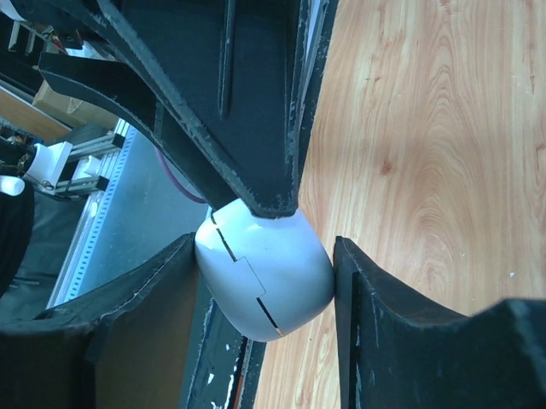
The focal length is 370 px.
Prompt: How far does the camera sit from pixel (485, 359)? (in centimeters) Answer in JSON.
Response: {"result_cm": 4.3}

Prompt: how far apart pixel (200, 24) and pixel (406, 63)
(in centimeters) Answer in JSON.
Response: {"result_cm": 39.8}

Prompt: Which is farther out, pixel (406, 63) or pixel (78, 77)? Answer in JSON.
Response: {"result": "pixel (406, 63)"}

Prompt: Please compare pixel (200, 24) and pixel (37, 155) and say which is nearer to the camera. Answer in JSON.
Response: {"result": "pixel (200, 24)"}

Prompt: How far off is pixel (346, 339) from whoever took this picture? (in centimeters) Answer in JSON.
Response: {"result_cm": 11.0}

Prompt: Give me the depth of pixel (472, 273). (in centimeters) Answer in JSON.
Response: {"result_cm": 31.5}

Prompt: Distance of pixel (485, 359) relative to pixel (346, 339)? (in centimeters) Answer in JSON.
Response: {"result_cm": 7.1}

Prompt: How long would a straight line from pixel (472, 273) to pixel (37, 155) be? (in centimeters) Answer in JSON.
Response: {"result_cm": 106.6}

